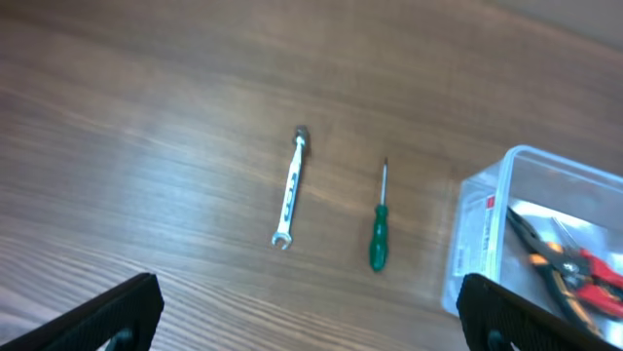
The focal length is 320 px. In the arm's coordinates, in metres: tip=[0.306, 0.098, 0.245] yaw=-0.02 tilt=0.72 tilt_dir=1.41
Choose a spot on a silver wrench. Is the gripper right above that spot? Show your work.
Silver wrench: pixel (282, 235)
Where the gripper would land: (281, 267)
Offset right in the image: about 0.000 m
Offset up in the image: about 0.034 m
Image right, in the arm's axes = (cos(yaw), sin(yaw)) = (cos(-0.02), sin(-0.02)) = (1.000, -0.020)
Image up, in the arm's axes = (-sin(yaw), cos(yaw)) = (0.020, 1.000)
Move = offset right * image right + offset up * image up = 0.000 * (1.000, -0.020) + 0.034 * (0.020, 1.000) = (0.001, 0.034) m
Goal = tip + move = (0.306, 0.098) + (0.001, 0.034) = (0.307, 0.132) m
Length of the move = sqrt(0.001^2 + 0.034^2) = 0.034 m
Lined up (within 0.02 m)? 0.034 >= 0.02, so no
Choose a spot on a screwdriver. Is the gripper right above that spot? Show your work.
Screwdriver: pixel (380, 230)
Where the gripper would land: (281, 267)
Offset right in the image: about 0.109 m
Offset up in the image: about 0.041 m
Image right, in the arm's axes = (cos(yaw), sin(yaw)) = (cos(-0.02), sin(-0.02)) = (1.000, -0.020)
Image up, in the arm's axes = (-sin(yaw), cos(yaw)) = (0.020, 1.000)
Move = offset right * image right + offset up * image up = 0.109 * (1.000, -0.020) + 0.041 * (0.020, 1.000) = (0.110, 0.039) m
Goal = tip + move = (0.306, 0.098) + (0.110, 0.039) = (0.416, 0.137) m
Length of the move = sqrt(0.110^2 + 0.039^2) = 0.117 m
Lined up (within 0.02 m)? 0.117 >= 0.02, so no
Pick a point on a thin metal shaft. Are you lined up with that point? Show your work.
Thin metal shaft: pixel (384, 184)
Where the gripper would land: (281, 267)
Offset right in the image: about 0.120 m
Offset up in the image: about 0.097 m
Image right, in the arm's axes = (cos(yaw), sin(yaw)) = (cos(-0.02), sin(-0.02)) = (1.000, -0.020)
Image up, in the arm's axes = (-sin(yaw), cos(yaw)) = (0.020, 1.000)
Move = offset right * image right + offset up * image up = 0.120 * (1.000, -0.020) + 0.097 * (0.020, 1.000) = (0.122, 0.095) m
Goal = tip + move = (0.306, 0.098) + (0.122, 0.095) = (0.428, 0.193) m
Length of the move = sqrt(0.122^2 + 0.095^2) = 0.155 m
Lined up (within 0.02 m)? 0.155 >= 0.02, so no
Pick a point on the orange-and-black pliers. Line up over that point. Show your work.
Orange-and-black pliers: pixel (578, 276)
Where the gripper would land: (281, 267)
Offset right in the image: about 0.336 m
Offset up in the image: about -0.008 m
Image right, in the arm's axes = (cos(yaw), sin(yaw)) = (cos(-0.02), sin(-0.02)) = (1.000, -0.020)
Image up, in the arm's axes = (-sin(yaw), cos(yaw)) = (0.020, 1.000)
Move = offset right * image right + offset up * image up = 0.336 * (1.000, -0.020) + (-0.008) * (0.020, 1.000) = (0.336, -0.015) m
Goal = tip + move = (0.306, 0.098) + (0.336, -0.015) = (0.642, 0.083) m
Length of the move = sqrt(0.336^2 + (-0.015)^2) = 0.336 m
Already lined up (within 0.02 m)? 0.336 >= 0.02, so no
